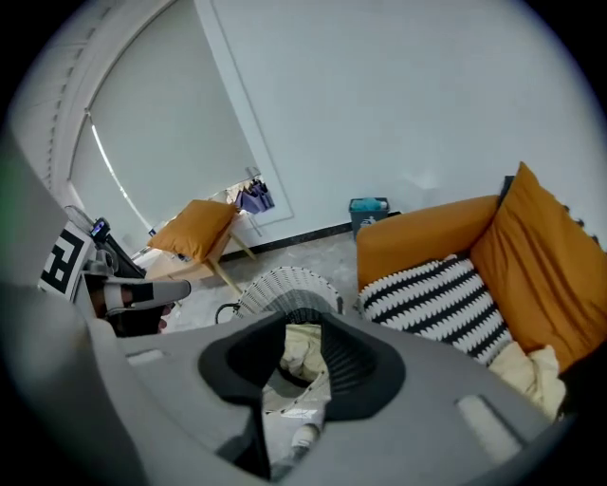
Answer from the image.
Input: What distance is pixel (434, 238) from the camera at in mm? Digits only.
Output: 311
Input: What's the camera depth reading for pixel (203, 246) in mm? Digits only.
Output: 611
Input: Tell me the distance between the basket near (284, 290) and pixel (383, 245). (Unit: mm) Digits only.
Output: 412
